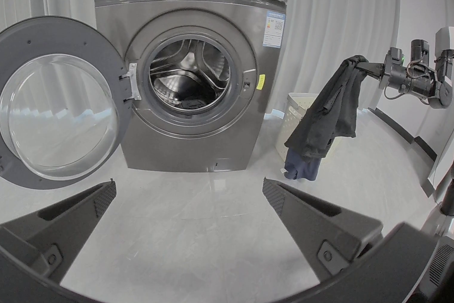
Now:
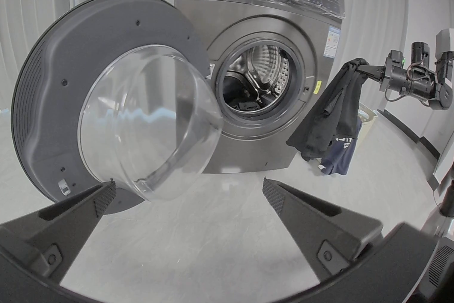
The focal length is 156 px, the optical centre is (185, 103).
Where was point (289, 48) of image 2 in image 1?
[214, 40]
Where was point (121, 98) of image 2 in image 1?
[17, 96]
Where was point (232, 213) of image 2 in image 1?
[172, 211]
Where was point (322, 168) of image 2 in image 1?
[284, 172]
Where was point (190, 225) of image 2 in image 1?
[129, 218]
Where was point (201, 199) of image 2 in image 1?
[146, 195]
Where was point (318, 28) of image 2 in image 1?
[252, 15]
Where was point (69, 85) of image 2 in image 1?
out of view
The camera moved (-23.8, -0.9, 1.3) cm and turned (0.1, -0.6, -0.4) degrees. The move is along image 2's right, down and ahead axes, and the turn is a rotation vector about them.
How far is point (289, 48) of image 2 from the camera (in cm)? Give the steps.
In image 1: (214, 40)
Lens distortion: too large to triangulate
Estimated depth ≈ 42.8 cm
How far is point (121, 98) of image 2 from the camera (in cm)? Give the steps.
In image 1: (17, 96)
Lens distortion: too large to triangulate
Estimated depth ≈ 19.8 cm
